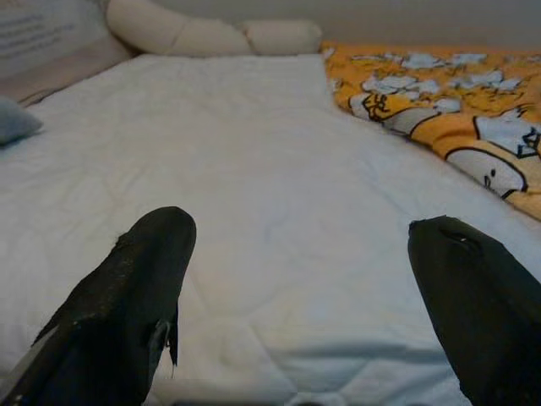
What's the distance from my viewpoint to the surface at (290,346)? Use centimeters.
30
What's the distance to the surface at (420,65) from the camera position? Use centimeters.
96
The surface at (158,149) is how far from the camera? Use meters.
0.59
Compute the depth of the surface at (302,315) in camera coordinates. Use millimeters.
318
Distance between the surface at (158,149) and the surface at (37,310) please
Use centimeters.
32
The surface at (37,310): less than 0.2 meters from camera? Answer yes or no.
no
